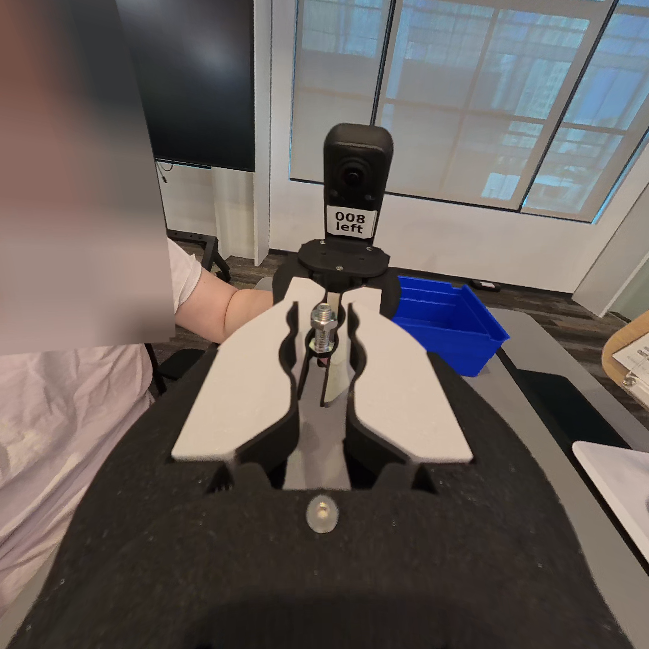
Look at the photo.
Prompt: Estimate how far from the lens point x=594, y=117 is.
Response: 7.4 feet.

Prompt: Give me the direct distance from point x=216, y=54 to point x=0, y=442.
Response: 5.4 feet.

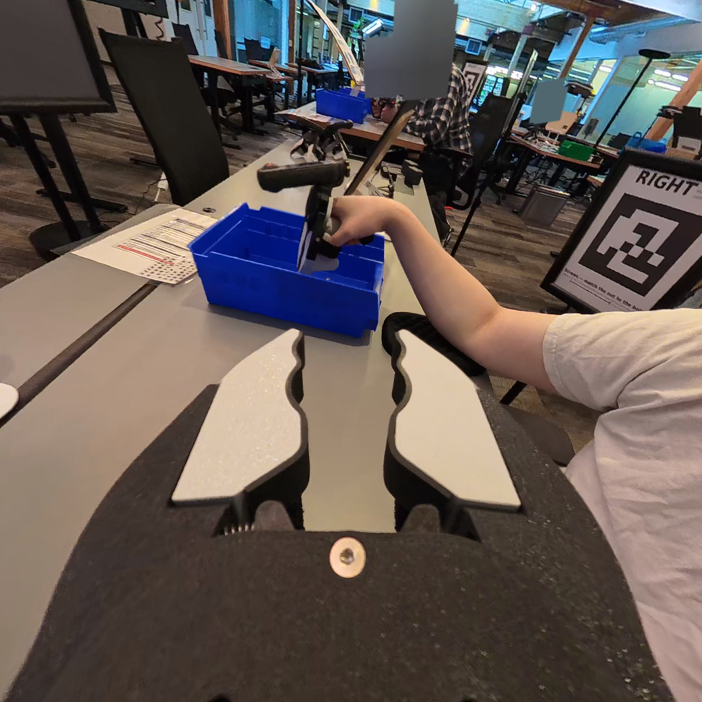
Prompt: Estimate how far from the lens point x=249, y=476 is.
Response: 0.2 feet.

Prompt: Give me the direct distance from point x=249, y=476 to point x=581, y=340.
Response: 1.4 feet.

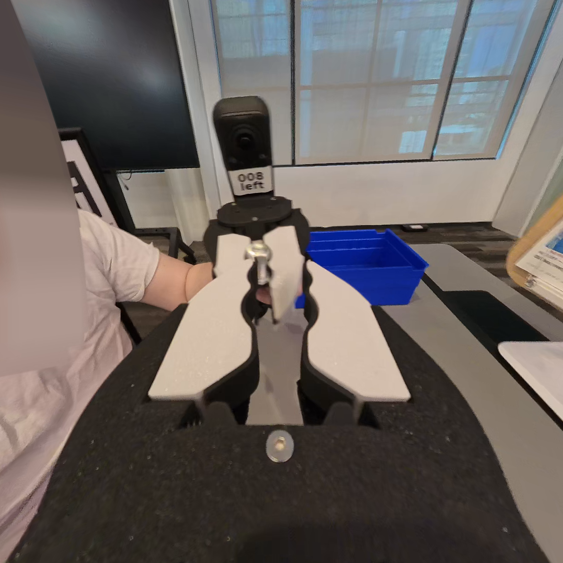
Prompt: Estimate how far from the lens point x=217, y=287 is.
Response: 0.3 feet.

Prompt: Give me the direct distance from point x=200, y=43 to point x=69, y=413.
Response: 9.9 feet.

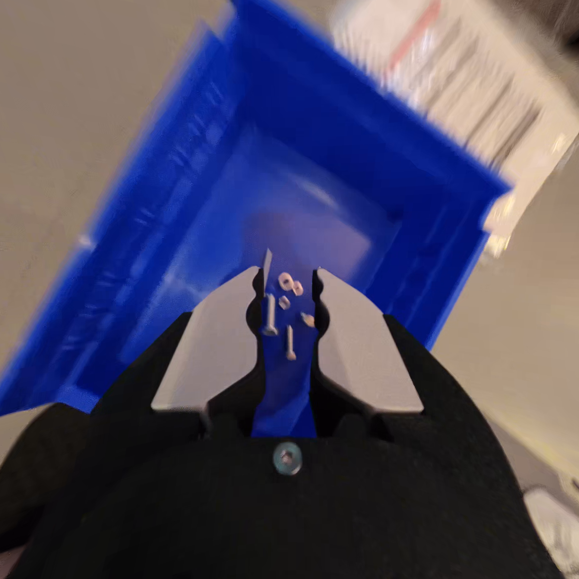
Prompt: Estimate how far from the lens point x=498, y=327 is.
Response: 1.0 feet.

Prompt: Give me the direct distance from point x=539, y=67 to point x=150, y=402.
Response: 1.6 feet.

